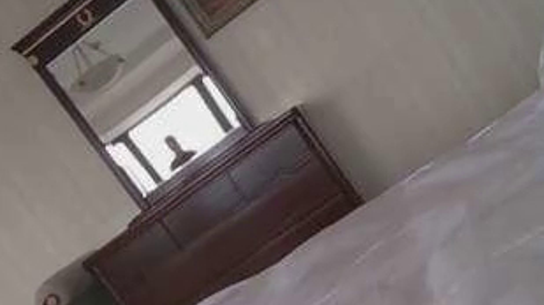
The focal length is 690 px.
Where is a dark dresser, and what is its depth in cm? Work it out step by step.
Position in the image: (272, 189)
Edges: (115, 296), (326, 151)
Apparent size = √((326 - 115)² + (296 - 151)²) = 256 px
Real size ≈ 111.8 cm
Distance from the camera = focal length × real size / apparent size = 690 × 111.8 / 256 = 301.3 cm
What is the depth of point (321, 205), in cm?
293.6
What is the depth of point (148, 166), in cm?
336.2
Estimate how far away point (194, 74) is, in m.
3.271
